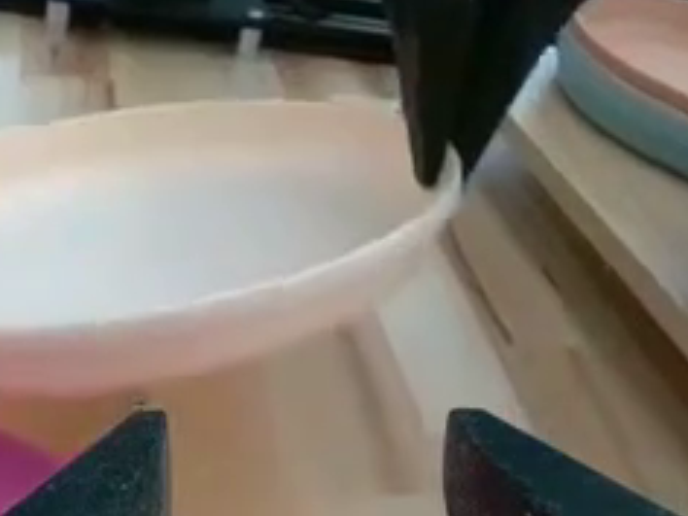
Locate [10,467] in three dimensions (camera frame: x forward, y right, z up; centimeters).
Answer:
(22.8, -8.4, -5.3)

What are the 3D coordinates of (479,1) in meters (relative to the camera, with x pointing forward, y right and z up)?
(0.257, 0.035, 0.068)

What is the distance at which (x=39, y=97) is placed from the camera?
425mm

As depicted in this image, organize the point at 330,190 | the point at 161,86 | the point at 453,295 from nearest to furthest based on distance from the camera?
the point at 330,190 < the point at 453,295 < the point at 161,86

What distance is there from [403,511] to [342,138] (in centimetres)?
12.3

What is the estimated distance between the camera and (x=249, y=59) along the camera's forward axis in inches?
20.44

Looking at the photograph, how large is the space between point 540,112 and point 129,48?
0.213 metres

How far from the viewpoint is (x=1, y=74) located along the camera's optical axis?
43.4 cm

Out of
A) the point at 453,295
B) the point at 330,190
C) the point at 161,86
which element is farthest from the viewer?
the point at 161,86

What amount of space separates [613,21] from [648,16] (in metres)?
0.021

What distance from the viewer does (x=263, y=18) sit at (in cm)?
52.0

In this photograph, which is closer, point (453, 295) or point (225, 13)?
point (453, 295)

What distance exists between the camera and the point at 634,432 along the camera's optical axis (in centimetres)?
34.2

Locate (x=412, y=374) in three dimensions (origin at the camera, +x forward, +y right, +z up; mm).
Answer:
(333, 23, -41)

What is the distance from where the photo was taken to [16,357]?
0.633 feet

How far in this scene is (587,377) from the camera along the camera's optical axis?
360 millimetres

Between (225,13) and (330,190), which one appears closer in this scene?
(330,190)

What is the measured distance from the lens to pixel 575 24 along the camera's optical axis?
0.453 meters

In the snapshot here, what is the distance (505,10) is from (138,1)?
291 mm

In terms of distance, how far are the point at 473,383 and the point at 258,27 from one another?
10.33 inches

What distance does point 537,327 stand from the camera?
379 millimetres

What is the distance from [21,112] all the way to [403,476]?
0.239 metres
